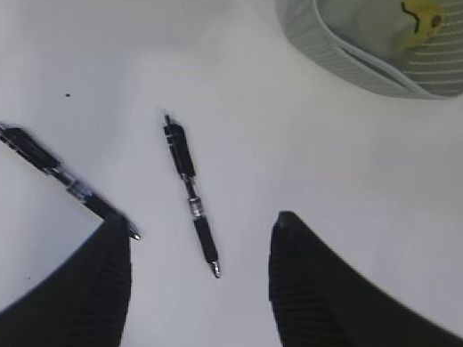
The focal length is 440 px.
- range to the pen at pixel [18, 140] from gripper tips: 10.4 in
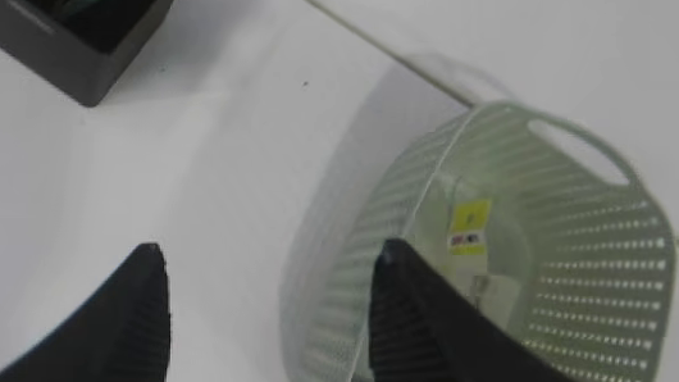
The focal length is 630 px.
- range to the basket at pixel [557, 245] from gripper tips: 13.2 in
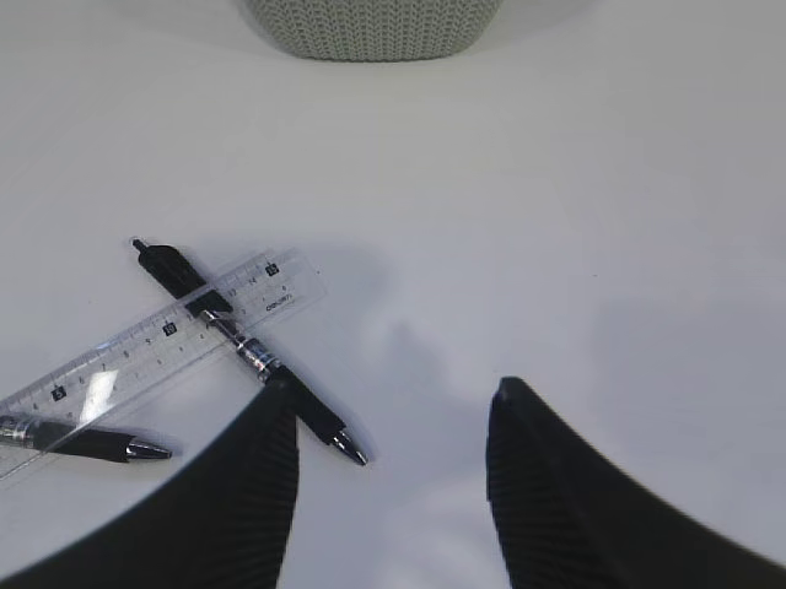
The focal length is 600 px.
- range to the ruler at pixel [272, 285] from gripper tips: 6.2 in
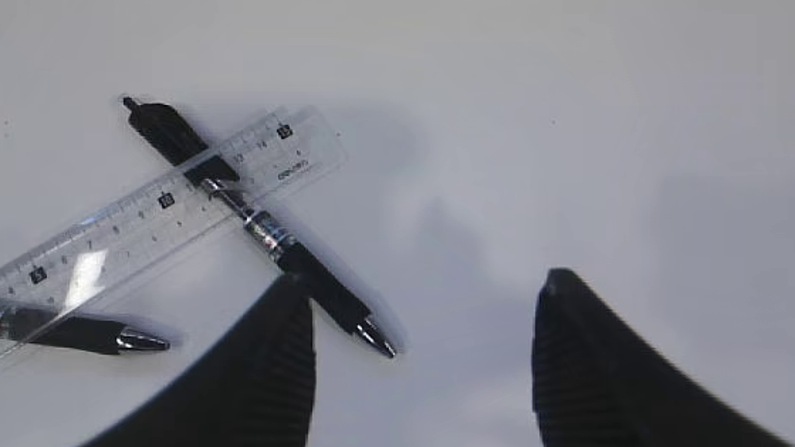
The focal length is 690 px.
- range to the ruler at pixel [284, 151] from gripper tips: 6.2 in
